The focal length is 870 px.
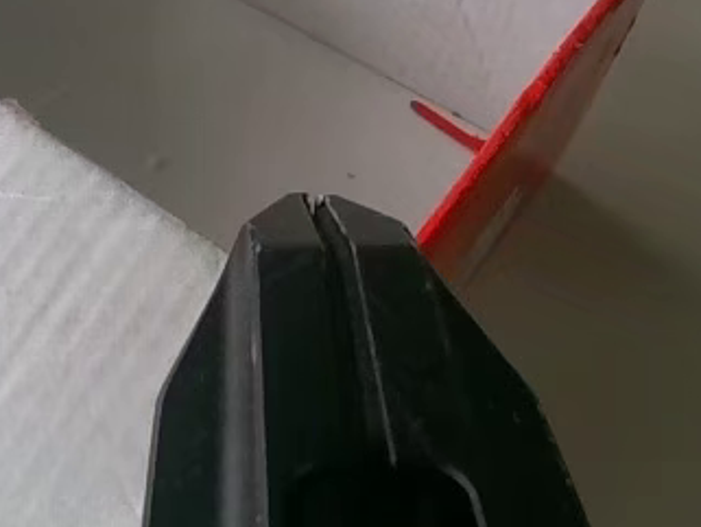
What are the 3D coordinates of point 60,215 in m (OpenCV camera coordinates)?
(-0.033, -0.005, 0.094)

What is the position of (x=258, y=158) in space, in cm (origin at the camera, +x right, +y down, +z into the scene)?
(-2.0, -2.3, 18.9)

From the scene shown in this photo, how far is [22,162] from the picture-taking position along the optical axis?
0.10 metres

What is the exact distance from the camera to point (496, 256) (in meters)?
0.18

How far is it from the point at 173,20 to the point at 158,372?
0.14m

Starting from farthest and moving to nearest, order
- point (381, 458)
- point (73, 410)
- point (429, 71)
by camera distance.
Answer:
1. point (429, 71)
2. point (73, 410)
3. point (381, 458)

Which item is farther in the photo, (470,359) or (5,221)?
(5,221)

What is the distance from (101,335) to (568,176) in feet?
0.42

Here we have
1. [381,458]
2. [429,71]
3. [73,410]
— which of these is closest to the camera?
[381,458]

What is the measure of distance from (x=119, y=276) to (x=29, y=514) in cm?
2.6

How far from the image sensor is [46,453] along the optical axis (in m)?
0.09

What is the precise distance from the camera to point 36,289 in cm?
9.2

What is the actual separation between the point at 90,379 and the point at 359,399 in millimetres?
38

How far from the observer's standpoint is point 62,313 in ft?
0.30

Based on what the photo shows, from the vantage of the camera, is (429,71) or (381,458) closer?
(381,458)

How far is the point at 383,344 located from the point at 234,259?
0.93 inches

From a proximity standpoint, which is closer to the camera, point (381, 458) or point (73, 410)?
point (381, 458)

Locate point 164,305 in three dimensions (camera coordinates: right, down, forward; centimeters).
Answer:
(-2.0, 0.4, 9.0)

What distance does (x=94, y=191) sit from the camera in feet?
0.31

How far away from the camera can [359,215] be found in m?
0.09

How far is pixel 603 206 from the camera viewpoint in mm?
192

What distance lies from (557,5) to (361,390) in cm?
12.9

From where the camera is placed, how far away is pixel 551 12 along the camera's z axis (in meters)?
0.17
